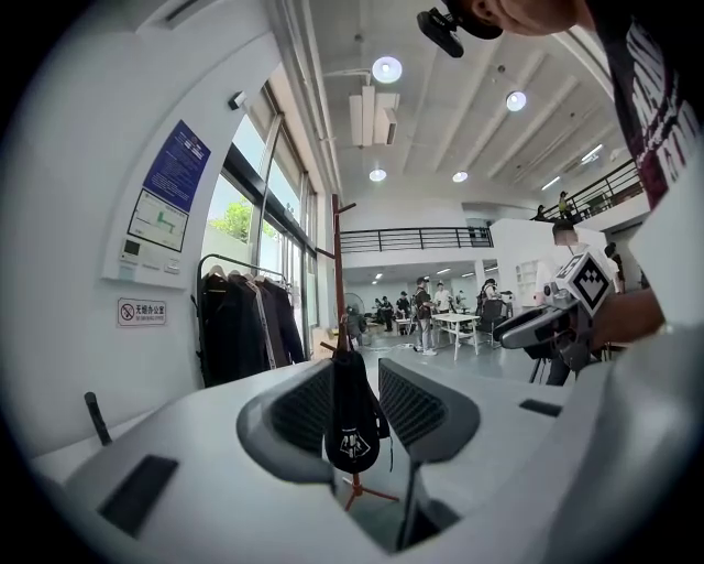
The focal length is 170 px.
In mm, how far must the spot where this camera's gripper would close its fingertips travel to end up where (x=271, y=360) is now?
1012

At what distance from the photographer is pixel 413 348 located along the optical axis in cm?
359.2

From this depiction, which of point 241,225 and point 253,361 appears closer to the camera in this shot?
point 253,361

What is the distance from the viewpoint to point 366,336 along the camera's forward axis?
4.618m

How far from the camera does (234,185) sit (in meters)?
1.376

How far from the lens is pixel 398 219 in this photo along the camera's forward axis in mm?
5399

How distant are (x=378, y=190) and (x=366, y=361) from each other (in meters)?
5.480

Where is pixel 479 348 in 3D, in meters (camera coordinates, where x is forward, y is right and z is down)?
(2.763, 2.540, 1.401)

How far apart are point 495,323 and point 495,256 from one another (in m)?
3.786

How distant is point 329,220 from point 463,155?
515.6 cm

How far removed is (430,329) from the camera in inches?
133.63

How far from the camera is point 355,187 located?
5.595m

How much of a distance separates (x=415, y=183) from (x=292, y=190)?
4.563 metres

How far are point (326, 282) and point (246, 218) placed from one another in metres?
2.845

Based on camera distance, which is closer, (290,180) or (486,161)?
(290,180)

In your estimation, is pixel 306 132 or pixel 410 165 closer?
pixel 306 132

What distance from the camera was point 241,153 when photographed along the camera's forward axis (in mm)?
1250

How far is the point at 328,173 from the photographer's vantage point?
414.5cm

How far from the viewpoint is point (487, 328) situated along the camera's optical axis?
269.4 centimetres

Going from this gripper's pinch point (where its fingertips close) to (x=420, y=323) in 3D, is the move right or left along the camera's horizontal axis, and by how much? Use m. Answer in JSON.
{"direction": "right", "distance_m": 1.459}

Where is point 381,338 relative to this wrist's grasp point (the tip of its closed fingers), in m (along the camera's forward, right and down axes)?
(4.689, 0.812, 1.724)

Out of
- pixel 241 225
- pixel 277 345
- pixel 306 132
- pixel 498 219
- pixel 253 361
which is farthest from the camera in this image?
pixel 498 219

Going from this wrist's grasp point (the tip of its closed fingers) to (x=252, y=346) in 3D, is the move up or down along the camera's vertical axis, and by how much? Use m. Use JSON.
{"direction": "down", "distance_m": 0.307}

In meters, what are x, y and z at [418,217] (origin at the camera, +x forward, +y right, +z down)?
(5.344, 2.238, -2.157)

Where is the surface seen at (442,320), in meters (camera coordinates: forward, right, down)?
(2.945, 1.719, 0.781)

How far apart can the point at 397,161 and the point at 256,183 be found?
5072 millimetres

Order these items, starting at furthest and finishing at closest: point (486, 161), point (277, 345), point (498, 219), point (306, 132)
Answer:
point (498, 219), point (486, 161), point (306, 132), point (277, 345)
